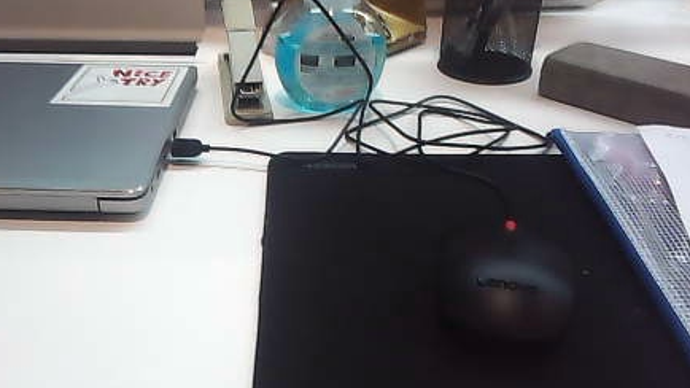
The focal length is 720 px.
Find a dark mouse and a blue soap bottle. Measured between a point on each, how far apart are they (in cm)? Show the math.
Dark mouse: at (504, 279), depth ~ 33.5 cm
Blue soap bottle: at (320, 72), depth ~ 56.3 cm
Gap in the image plane ~ 15.6 cm
Depth gap = 56.3 - 33.5 = 22.8 cm
Straight-line distance = sqrt(gap in the image plane**2 + depth gap**2) = sqrt(15.6**2 + 22.8**2) = 27.6 cm
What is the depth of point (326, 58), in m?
0.558
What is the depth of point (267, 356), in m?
0.331
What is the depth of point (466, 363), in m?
0.327
